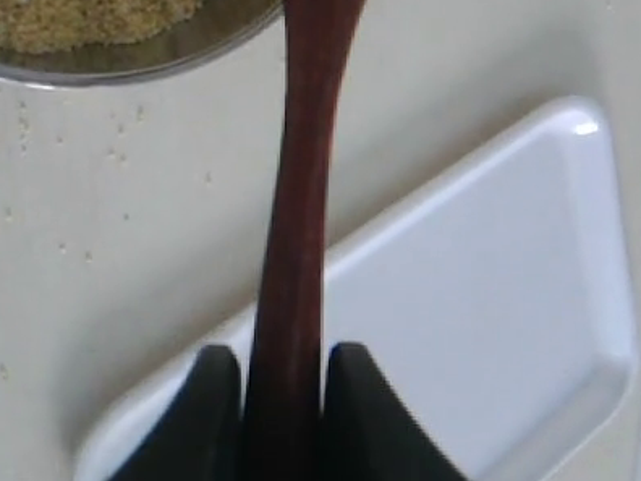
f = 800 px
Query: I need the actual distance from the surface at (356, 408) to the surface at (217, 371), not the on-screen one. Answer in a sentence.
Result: Going straight from the surface at (356, 408) to the surface at (217, 371) covers 2.0 centimetres.
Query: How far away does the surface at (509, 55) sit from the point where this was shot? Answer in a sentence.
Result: The depth of the surface at (509, 55) is 31.8 centimetres.
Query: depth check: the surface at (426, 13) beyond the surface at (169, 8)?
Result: yes
